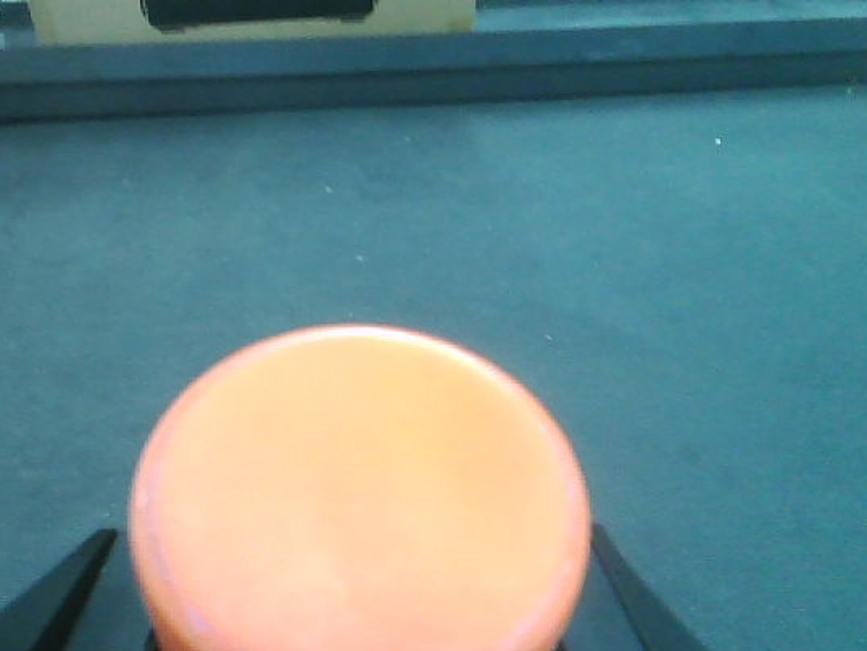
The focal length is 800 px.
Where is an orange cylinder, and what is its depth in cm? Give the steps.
Pixel: (360, 524)
Opposite edges: (132, 549), (587, 549)
Apparent span = 587 - 132 = 455 px
True span ≈ 4.6 cm
Depth = focal length · true span / apparent span = 800 · 4.6 / 455 = 8.1 cm
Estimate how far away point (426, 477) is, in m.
0.087
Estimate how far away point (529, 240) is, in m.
0.681
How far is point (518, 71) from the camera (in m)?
0.860
